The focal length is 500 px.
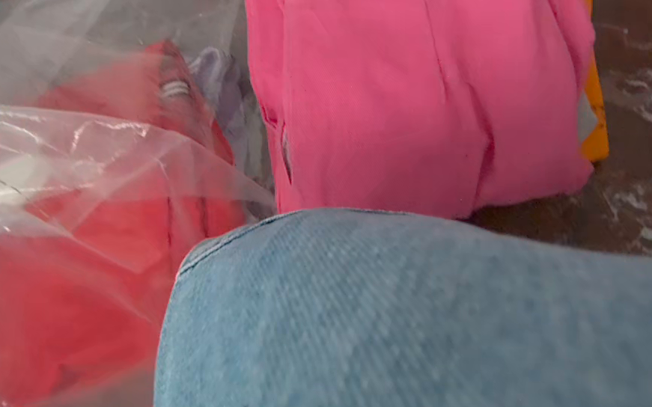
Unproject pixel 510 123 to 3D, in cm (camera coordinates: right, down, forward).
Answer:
(12.7, -5.4, 34.8)

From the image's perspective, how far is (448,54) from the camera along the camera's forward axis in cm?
36.7

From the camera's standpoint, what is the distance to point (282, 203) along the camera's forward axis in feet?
1.311

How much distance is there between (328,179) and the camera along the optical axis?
0.369 metres

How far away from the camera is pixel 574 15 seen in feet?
1.227

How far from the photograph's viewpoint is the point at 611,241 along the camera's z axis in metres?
0.382

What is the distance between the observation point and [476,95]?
362 millimetres

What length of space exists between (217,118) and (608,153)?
1.068ft

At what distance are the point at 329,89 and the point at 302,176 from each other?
0.213ft

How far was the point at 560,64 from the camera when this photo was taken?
0.347m

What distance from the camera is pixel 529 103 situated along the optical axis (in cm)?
34.6

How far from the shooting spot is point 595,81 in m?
0.391

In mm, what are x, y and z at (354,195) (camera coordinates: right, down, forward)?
(20, -7, 370)

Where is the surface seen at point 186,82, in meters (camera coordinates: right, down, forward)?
(-0.127, -0.104, 0.446)
